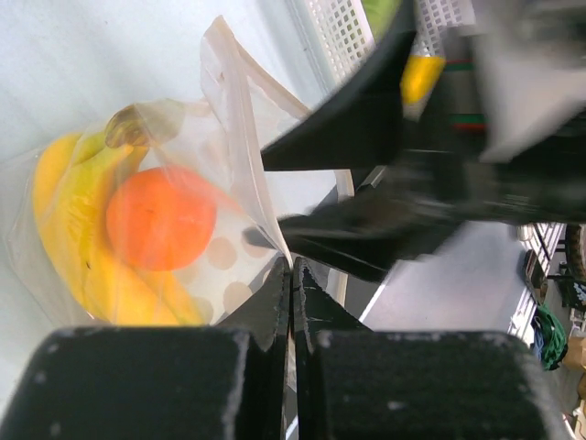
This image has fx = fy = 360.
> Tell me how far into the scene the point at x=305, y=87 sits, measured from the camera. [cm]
46 cm
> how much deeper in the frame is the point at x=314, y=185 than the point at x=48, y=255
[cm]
20 cm
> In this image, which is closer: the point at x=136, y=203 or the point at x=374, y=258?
the point at x=374, y=258
